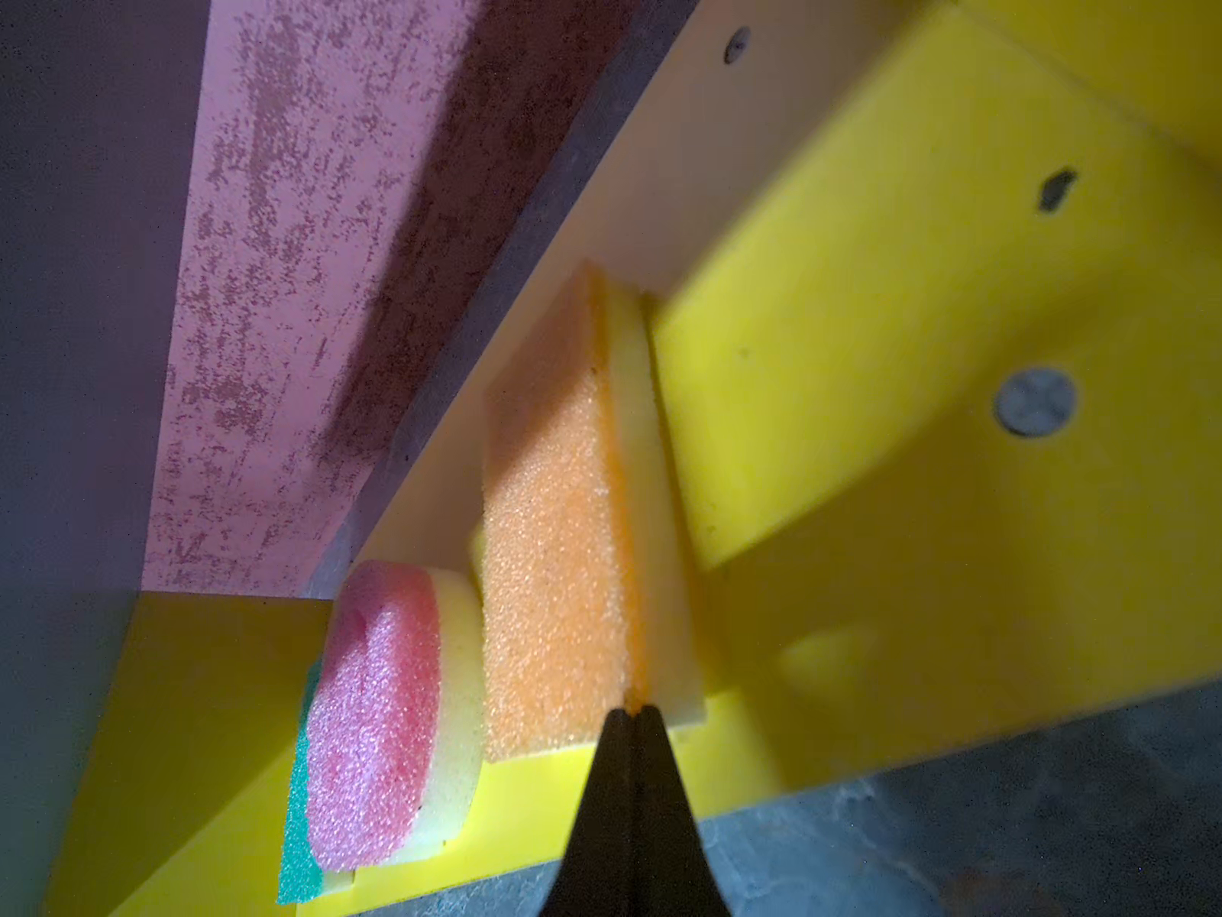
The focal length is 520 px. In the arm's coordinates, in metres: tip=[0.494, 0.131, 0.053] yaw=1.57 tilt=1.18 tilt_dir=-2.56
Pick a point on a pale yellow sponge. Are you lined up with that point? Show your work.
Pale yellow sponge: pixel (651, 490)
Where the gripper would land if it went straight down: (720, 730)
Gap right in the picture ≈ -0.006 m
Gap up in the picture ≈ 0.050 m
Picture right, in the arm's axes = (cos(yaw), sin(yaw)) = (cos(1.57), sin(1.57)) = (0.001, 1.000)
Picture up, in the arm's axes = (-sin(yaw), cos(yaw)) = (-1.000, 0.001)
Move = gap right × picture right + gap up × picture up = -0.006 × (0.001, 1.000) + 0.050 × (-1.000, 0.001) = (-0.050, -0.006) m
Target = tip + move = (0.494, 0.131) + (-0.050, -0.006) = (0.444, 0.125) m
Distance to move = √((-0.050)² + (-0.006)²) = 0.050 m
Lined up (within 0.02 m)? 0.050 ≥ 0.02, so no
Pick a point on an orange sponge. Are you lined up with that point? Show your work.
Orange sponge: pixel (551, 571)
Where the gripper would land if it went straight down: (720, 730)
Gap right in the picture ≈ -0.031 m
Gap up in the picture ≈ 0.034 m
Picture right, in the arm's axes = (cos(yaw), sin(yaw)) = (cos(1.57), sin(1.57)) = (0.001, 1.000)
Picture up, in the arm's axes = (-sin(yaw), cos(yaw)) = (-1.000, 0.001)
Move = gap right × picture right + gap up × picture up = -0.031 × (0.001, 1.000) + 0.034 × (-1.000, 0.001) = (-0.034, -0.031) m
Target = tip + move = (0.494, 0.131) + (-0.034, -0.031) = (0.460, 0.100) m
Distance to move = √((-0.034)² + (-0.031)²) = 0.046 m
Lined up (within 0.02 m)? 0.046 ≥ 0.02, so no
